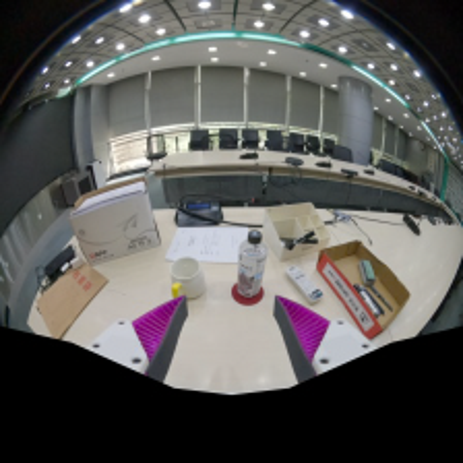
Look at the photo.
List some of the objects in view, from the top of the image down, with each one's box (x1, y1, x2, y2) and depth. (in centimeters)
- black office chair: [219, 128, 238, 149], 420.6 cm
- black office chair: [242, 128, 260, 149], 460.4 cm
- black office chair: [188, 130, 209, 151], 411.6 cm
- black office chair: [265, 130, 283, 151], 465.3 cm
- black office chair: [287, 132, 306, 153], 478.6 cm
- black office chair: [306, 134, 322, 155], 485.4 cm
- black office chair: [147, 136, 167, 163], 398.8 cm
- black office chair: [322, 138, 335, 155], 493.7 cm
- black office chair: [331, 145, 353, 163], 285.5 cm
- white cardboard box: [70, 180, 161, 265], 50.9 cm
- black desk phone: [176, 200, 223, 227], 78.3 cm
- beige desk organizer: [263, 203, 331, 260], 64.2 cm
- white paper sheet: [165, 225, 248, 263], 66.1 cm
- clear plastic bottle: [238, 229, 267, 298], 38.6 cm
- red cardboard box: [316, 242, 409, 339], 56.3 cm
- white mug: [172, 256, 205, 300], 49.5 cm
- red round coaster: [232, 283, 265, 306], 46.6 cm

